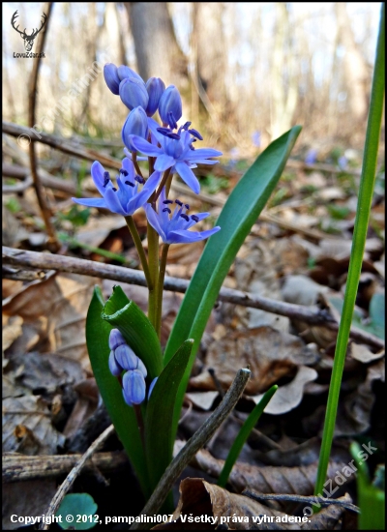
Q: What is the depth value of the green flower stem at (153,273), in cm?
A: 15.6 cm or so.
Q: What is the depth value of the dry fallen leaf at (269,474), in cm?
A: 18.5 cm or so.
Q: What is the depth value of the green leaf at (225,248), in cm?
A: 16.4 cm or so.
Q: What is the depth value of the blue star-shaped flower at (175,151), in cm?
A: 14.6 cm or so.
Q: What is the depth value of the thin stick on ground at (179,286), in cm?
A: 20.9 cm or so.
Q: What is the depth value of the surface at (303,359), in cm?
A: 22.4 cm or so.
Q: How far away from the viewer does the surface at (9,431) sit, in cm?
A: Close to 18.9 cm.
